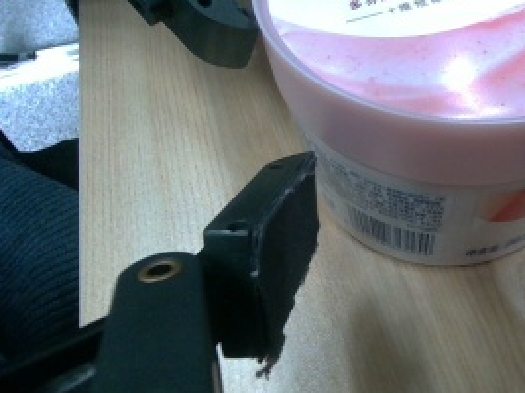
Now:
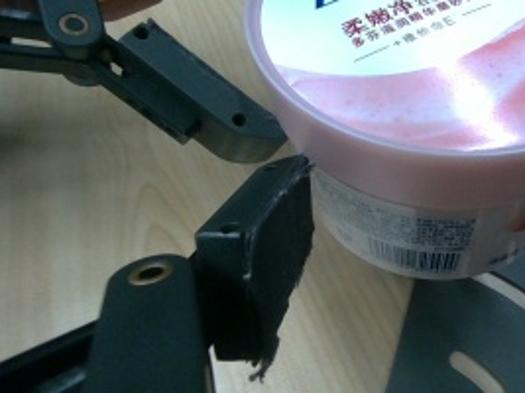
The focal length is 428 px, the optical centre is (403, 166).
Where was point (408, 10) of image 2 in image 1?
moved
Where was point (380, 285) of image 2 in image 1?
out of view
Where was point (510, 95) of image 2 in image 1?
moved
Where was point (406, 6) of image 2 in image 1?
moved
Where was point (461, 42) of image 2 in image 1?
moved
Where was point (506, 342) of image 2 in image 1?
out of view
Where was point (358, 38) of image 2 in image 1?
moved
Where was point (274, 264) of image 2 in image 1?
on the gripper
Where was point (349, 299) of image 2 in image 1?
out of view
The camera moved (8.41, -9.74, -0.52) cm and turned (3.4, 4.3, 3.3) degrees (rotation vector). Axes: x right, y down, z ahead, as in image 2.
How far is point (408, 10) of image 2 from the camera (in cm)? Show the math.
In image 1: it moved, so can't triangulate
Estimated depth: about 8.3 cm
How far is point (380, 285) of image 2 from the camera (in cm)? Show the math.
In image 1: out of view, so can't triangulate
Estimated depth: about 20.0 cm
